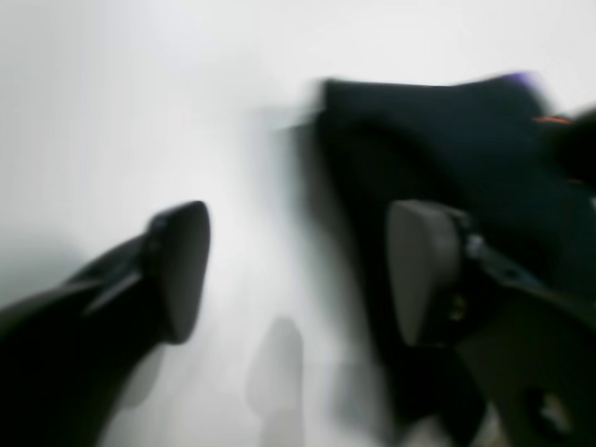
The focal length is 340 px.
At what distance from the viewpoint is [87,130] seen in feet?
0.558

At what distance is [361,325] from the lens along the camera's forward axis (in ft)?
0.626

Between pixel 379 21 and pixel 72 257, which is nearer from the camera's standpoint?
pixel 72 257

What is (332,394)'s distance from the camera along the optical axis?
0.572 feet

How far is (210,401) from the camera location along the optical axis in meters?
0.157

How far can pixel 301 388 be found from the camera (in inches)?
6.72

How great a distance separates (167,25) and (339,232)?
16.2 centimetres

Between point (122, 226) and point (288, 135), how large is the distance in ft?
0.357

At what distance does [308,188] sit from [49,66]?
5.83 inches

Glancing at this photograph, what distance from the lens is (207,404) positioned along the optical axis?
0.156m

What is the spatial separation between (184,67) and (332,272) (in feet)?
0.488

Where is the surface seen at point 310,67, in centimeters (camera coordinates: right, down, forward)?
(0.9, -10.9, 23.7)

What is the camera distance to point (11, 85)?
164mm

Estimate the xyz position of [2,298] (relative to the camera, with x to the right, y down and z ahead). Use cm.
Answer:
(-12.1, 3.1, 13.9)

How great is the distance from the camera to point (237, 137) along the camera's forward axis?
200 mm

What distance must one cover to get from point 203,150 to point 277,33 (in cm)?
10.9

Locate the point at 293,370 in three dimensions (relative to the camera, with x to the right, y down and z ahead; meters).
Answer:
(-0.002, 0.076, 0.172)

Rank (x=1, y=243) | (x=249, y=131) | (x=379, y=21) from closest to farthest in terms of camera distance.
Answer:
(x=1, y=243), (x=249, y=131), (x=379, y=21)

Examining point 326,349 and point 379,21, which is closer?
point 326,349

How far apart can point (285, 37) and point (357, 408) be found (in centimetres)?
24.0

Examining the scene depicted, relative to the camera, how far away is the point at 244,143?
0.659 feet

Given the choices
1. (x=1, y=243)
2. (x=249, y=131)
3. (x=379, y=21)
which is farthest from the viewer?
(x=379, y=21)

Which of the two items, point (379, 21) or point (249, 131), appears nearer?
point (249, 131)
